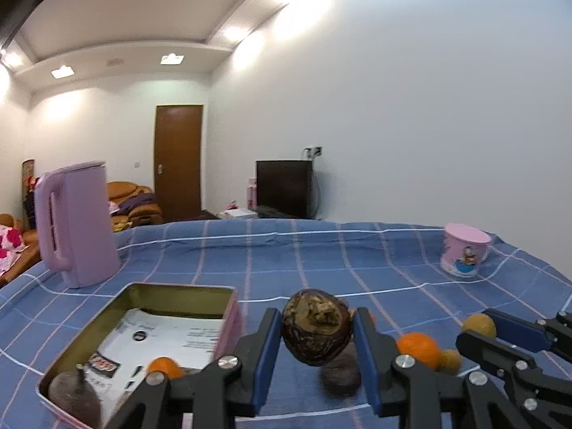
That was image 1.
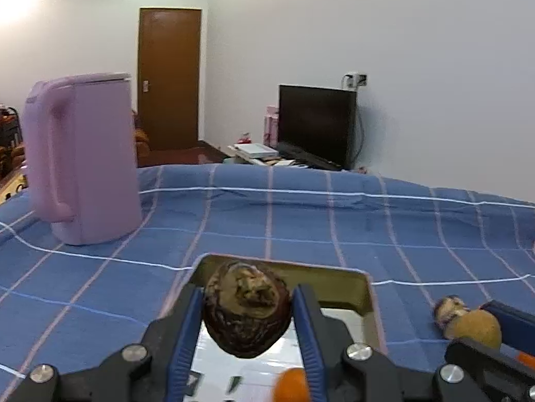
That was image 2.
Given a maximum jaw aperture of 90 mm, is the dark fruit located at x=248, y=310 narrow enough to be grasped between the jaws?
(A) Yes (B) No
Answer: (A)
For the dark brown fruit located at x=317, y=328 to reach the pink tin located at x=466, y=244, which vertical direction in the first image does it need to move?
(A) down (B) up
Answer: (B)
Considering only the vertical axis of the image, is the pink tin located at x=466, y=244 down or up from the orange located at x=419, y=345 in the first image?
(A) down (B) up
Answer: (B)
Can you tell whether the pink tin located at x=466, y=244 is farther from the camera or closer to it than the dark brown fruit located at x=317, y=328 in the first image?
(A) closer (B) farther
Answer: (B)
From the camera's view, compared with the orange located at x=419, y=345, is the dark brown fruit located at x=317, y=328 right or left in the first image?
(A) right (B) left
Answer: (B)
